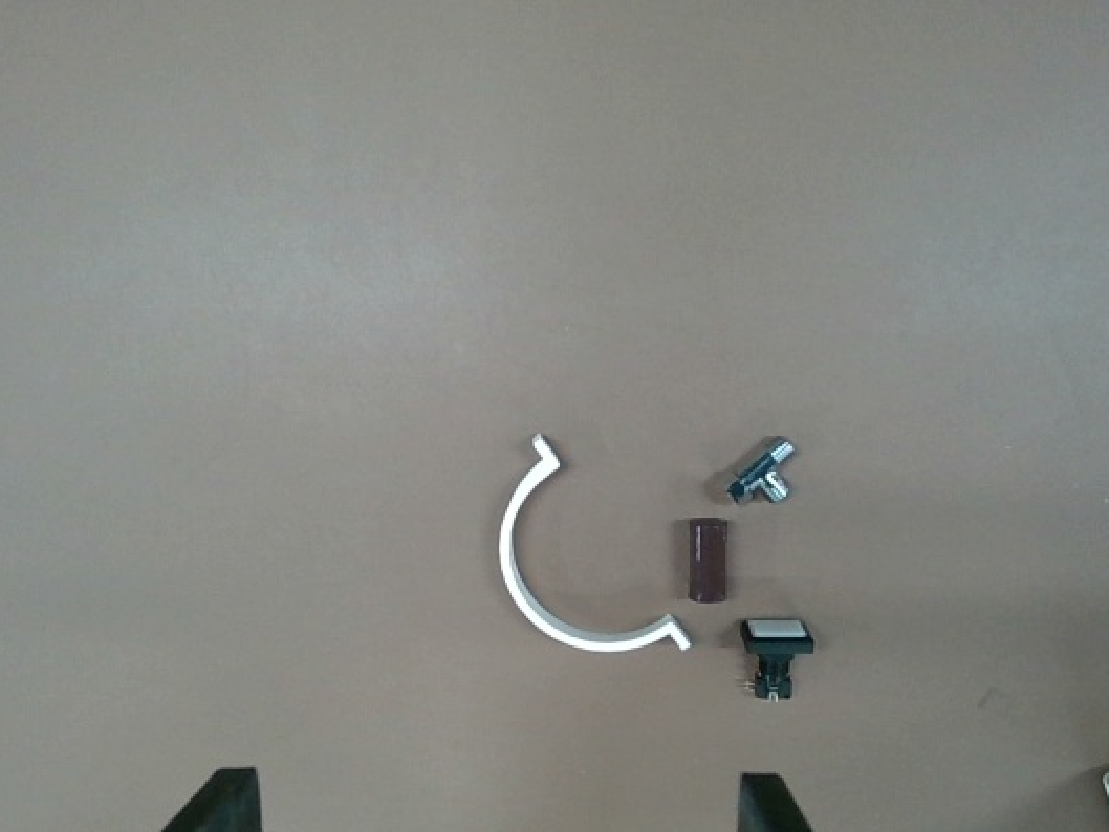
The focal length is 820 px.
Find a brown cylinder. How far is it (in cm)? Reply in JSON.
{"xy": [707, 533], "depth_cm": 60.6}
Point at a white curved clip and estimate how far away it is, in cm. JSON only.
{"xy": [577, 638], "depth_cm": 63.6}
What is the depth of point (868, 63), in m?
0.566
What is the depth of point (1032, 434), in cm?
60.5
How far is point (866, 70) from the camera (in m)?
0.567
